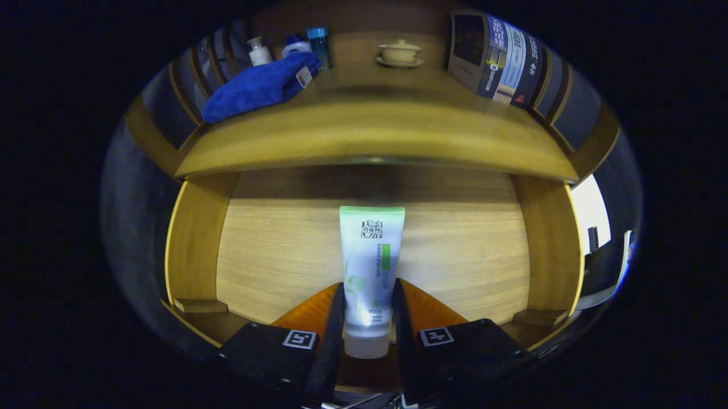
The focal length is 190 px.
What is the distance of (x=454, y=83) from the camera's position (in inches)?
8.96

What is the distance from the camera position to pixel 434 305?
95mm

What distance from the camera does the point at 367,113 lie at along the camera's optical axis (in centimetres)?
17.4

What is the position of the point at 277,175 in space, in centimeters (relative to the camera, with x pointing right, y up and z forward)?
(-15.5, 7.2, 28.5)

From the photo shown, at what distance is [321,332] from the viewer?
0.072m

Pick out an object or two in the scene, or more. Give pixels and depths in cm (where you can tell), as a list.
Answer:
- blue cap (317, 33)
- pump bottle (259, 52)
- tube (369, 273): 11.9 cm
- saucer (400, 65)
- desk (369, 130): 16.2 cm
- blue towel (259, 84)

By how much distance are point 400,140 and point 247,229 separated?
0.866 ft

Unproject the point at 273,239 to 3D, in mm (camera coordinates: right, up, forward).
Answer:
(-141, -46, 246)

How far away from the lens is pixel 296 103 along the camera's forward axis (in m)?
0.197

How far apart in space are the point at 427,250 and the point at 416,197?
8.6 cm

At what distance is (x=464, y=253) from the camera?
225 millimetres

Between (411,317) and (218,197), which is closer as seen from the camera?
(411,317)

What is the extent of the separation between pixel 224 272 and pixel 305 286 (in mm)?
156

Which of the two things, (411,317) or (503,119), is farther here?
(503,119)

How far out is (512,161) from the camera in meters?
0.142

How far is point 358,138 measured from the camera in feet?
0.518

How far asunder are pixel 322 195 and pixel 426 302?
8.50 inches

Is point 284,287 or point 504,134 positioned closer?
point 504,134
